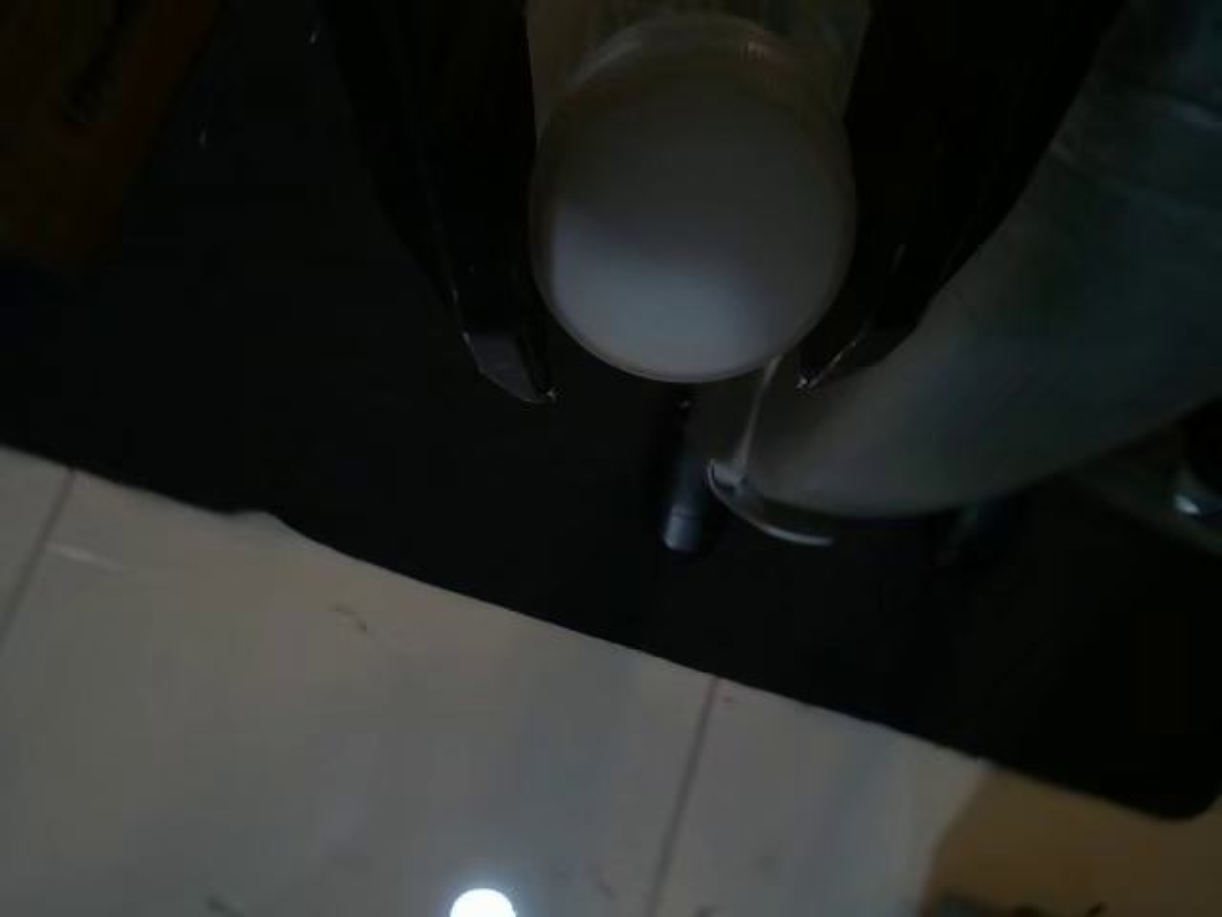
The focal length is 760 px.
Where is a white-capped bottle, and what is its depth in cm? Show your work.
Location: (692, 213)
Opposite edges: (531, 191), (852, 191)
Size in the image = 852 - 531 = 321 px
Actual size: about 3.3 cm
Distance = focal length * actual size / size in the image = 760 * 3.3 / 321 = 7.8 cm
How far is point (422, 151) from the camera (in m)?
0.06
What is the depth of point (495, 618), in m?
0.56
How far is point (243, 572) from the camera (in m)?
0.54
